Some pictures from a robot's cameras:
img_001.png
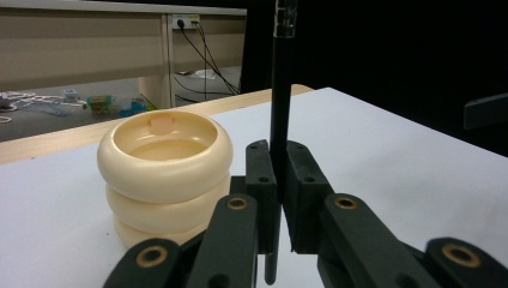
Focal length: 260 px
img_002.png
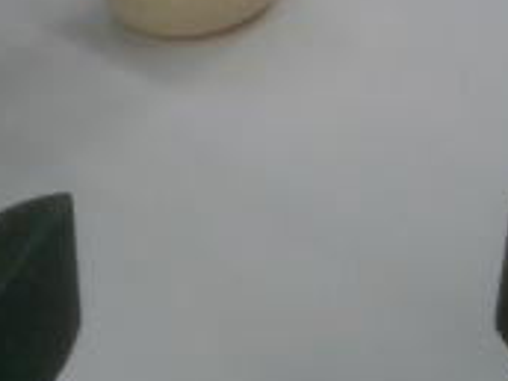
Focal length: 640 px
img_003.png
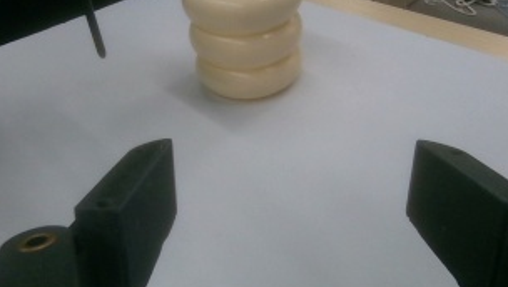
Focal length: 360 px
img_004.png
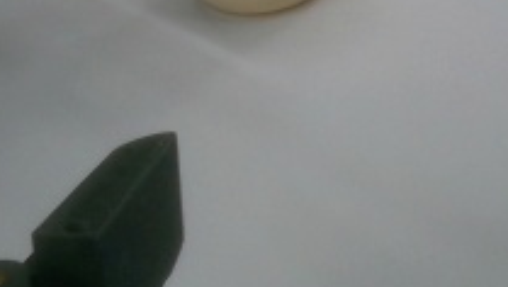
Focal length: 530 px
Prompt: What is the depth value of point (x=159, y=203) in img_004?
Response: ~8.9cm

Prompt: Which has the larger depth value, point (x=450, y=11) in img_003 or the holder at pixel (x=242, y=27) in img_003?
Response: Point (x=450, y=11) in img_003

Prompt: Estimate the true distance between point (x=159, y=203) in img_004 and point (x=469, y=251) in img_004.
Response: ~15.8cm

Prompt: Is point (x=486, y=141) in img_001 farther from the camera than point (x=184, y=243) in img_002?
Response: Yes

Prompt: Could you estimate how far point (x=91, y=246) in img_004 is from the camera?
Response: ~6.8cm

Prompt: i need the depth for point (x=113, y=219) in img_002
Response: ~25.8cm

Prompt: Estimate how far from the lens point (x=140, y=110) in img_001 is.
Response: ~186.9cm

